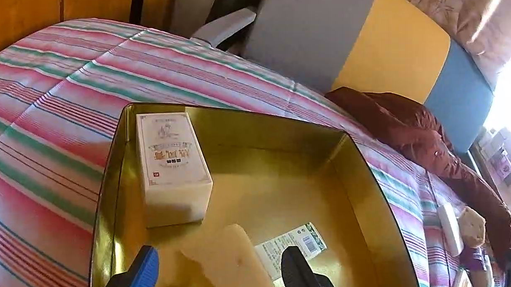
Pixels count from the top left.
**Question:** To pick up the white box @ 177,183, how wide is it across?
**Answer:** Best guess: 50 mm.

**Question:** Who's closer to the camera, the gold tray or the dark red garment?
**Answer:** The gold tray, by the look of it.

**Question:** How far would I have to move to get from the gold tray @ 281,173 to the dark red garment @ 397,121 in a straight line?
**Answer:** I get 286 mm.

